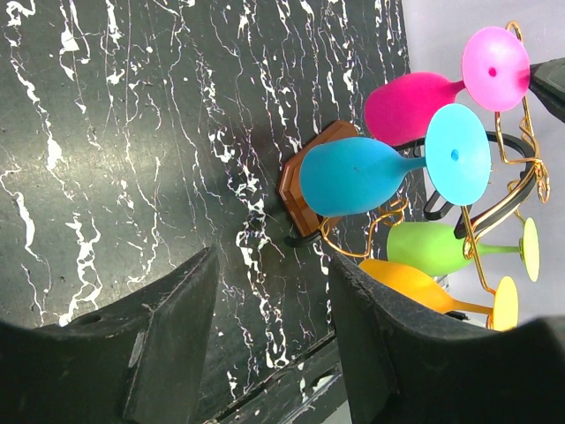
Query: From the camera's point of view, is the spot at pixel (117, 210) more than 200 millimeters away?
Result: Yes
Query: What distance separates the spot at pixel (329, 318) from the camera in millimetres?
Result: 578 millimeters
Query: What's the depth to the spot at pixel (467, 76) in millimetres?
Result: 303 millimeters
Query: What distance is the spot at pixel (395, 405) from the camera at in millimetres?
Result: 68 millimeters
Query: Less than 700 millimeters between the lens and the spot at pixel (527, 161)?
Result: Yes
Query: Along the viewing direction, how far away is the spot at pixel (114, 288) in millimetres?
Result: 355 millimeters
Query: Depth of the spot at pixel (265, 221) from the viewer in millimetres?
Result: 487 millimeters
